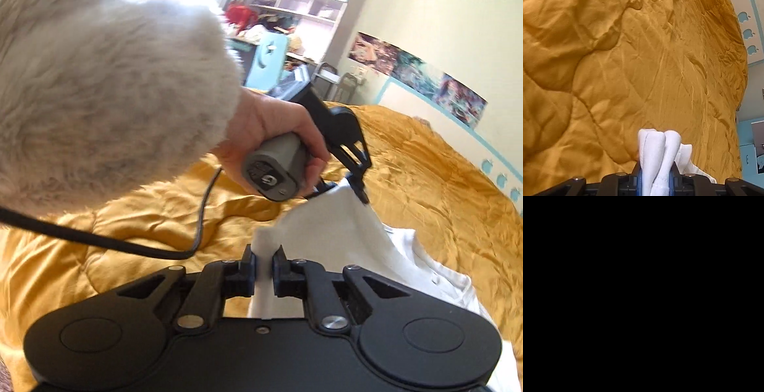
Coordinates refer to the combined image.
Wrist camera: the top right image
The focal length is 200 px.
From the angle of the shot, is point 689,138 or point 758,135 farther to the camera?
point 758,135

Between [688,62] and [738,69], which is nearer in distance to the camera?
[688,62]

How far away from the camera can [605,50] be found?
207mm

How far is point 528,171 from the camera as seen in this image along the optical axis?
0.352ft

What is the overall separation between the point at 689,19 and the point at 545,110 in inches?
27.24

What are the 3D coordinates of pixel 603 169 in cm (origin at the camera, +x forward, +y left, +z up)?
(17.1, 3.8, -6.4)

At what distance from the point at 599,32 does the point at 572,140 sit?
0.114 m

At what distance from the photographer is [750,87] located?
1.945 metres

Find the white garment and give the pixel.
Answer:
[658,154]

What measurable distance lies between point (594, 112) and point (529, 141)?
0.074 m

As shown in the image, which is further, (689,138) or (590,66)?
(689,138)

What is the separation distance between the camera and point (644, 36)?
11.44 inches

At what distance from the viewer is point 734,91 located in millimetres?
1385

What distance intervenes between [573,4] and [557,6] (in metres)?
0.020

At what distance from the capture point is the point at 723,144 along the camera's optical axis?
22.78 inches

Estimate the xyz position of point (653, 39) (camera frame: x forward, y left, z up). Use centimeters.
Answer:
(31.5, -1.6, 9.6)

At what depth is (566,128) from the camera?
0.484 ft

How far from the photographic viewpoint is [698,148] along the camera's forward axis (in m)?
0.395

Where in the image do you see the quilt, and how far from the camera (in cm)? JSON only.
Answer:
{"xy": [573, 64], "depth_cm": 16.5}
